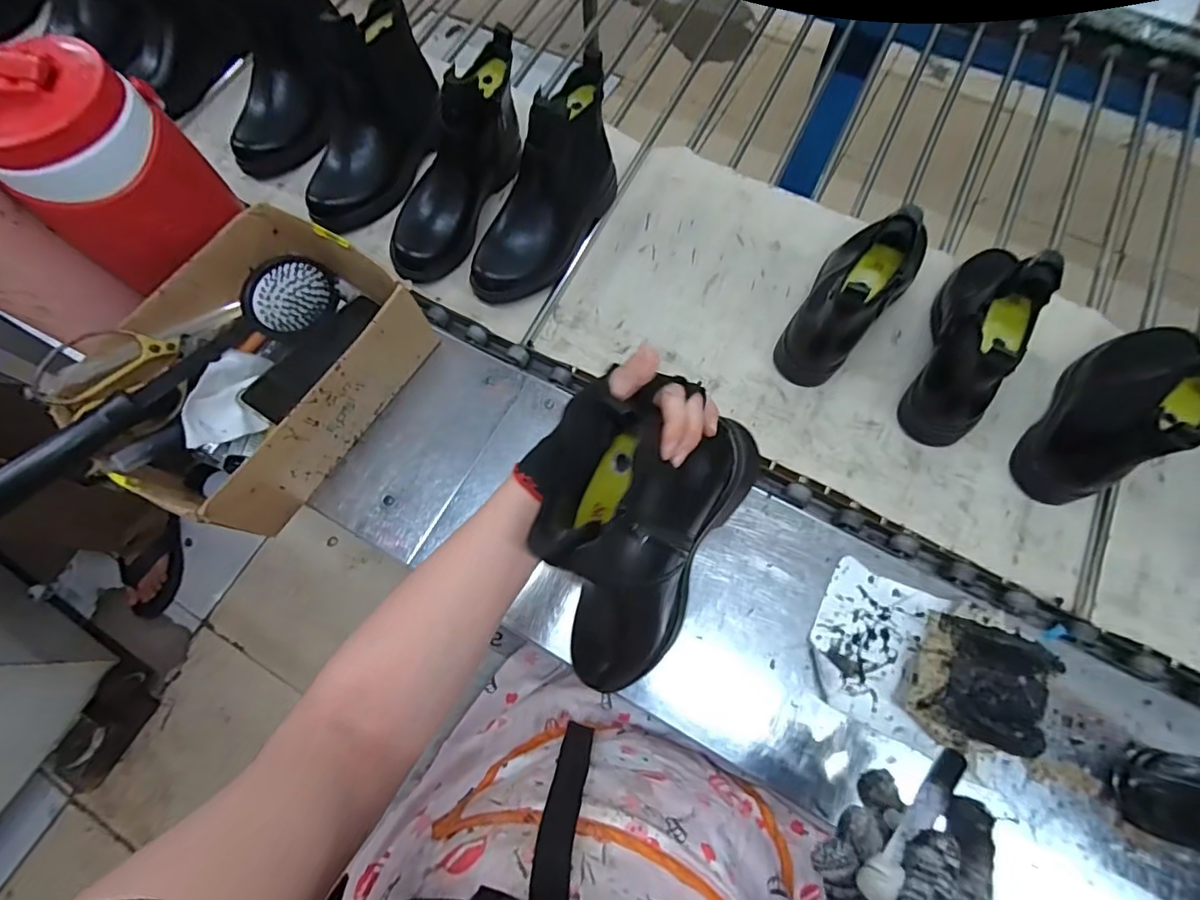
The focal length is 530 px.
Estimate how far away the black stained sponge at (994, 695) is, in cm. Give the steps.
Edges: (908, 670), (1047, 705)
True span: about 11.4 cm
Span in the image = sqrt((1047 - 908)^2 + (705 - 670)^2) = 143 px
Distance from the camera = focal length * true span / span in the image = 530 * 11.4 / 143 = 42.3 cm
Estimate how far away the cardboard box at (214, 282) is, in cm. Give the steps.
Edges: (353, 245), (138, 497)
True span: about 32.9 cm
Span in the image = sqrt((353 - 138)^2 + (497 - 245)^2) = 331 px
Distance from the camera = focal length * true span / span in the image = 530 * 32.9 / 331 = 52.7 cm
